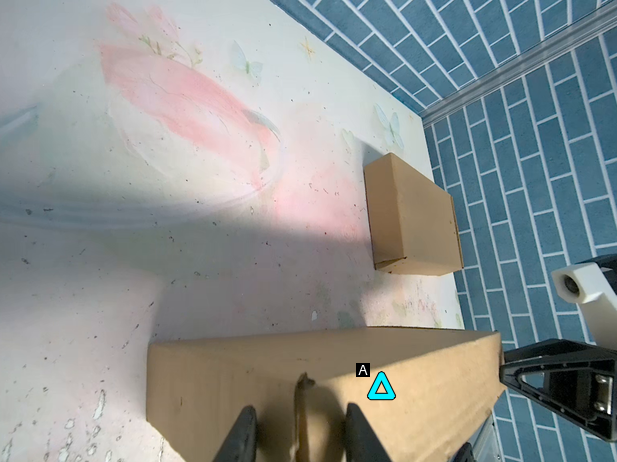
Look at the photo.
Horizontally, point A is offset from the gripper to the right.
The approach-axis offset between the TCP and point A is 1.8 cm.
